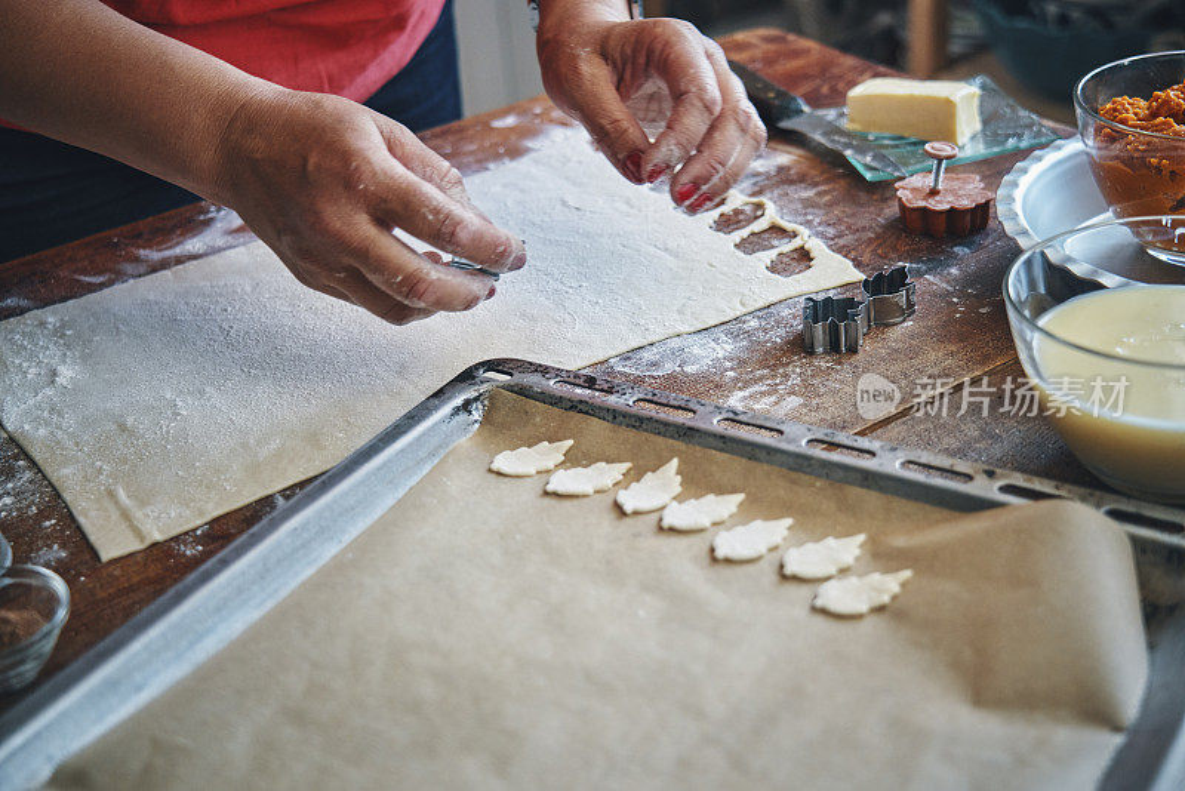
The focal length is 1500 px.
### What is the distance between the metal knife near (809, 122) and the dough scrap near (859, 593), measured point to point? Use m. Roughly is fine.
~0.51 m

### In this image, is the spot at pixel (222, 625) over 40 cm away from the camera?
Yes

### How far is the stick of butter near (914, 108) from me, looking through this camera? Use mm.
~1075 mm

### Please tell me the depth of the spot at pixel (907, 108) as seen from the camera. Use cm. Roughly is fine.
~108 cm

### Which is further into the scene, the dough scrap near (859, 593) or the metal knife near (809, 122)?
The metal knife

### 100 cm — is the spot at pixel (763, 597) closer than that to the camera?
Yes

